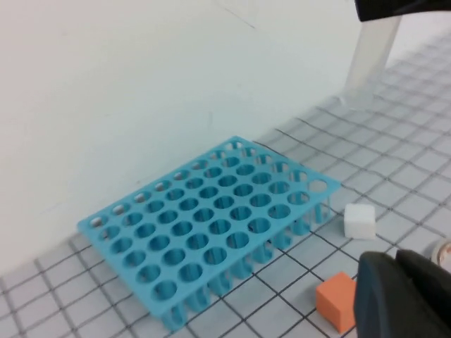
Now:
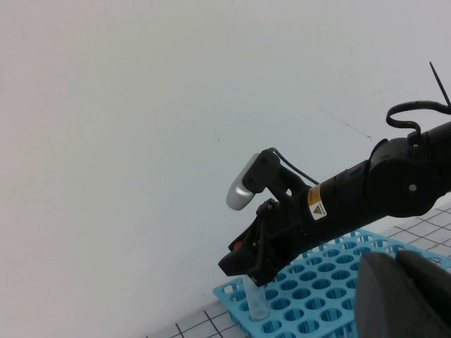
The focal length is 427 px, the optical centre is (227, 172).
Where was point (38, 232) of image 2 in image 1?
out of view
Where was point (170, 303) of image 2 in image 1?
[25, 240]
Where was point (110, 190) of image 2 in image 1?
out of view
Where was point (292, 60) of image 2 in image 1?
out of view
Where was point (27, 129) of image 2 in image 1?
out of view
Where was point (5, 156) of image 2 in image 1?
out of view
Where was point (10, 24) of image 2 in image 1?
out of view
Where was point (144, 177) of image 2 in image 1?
out of view
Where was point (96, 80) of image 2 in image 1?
out of view
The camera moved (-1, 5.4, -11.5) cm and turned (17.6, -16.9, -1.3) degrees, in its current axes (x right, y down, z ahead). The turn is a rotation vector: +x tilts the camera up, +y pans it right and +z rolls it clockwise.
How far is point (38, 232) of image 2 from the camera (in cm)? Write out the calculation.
In image 1: out of view, so can't triangulate
Depth ≈ 58.0 cm
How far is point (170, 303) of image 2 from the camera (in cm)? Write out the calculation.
In image 1: (25, 240)
Lens distortion: small
Corrected for the turn = (25, 240) rotated by (-17.6, 16.9, 1.3) degrees = (150, 370)
Parallax in y = 370 − 303 = 67 px
Pixels from centre = 370 − 172 = 198 px
Depth = (focal length × move down − pixels from centre × move ahead) / parallax = (427 × 5.4 − 198 × (-11.5)) / 67 = (2305.8 − (-2277)) / 67 = 4582.8 / 67 = 68.4 cm
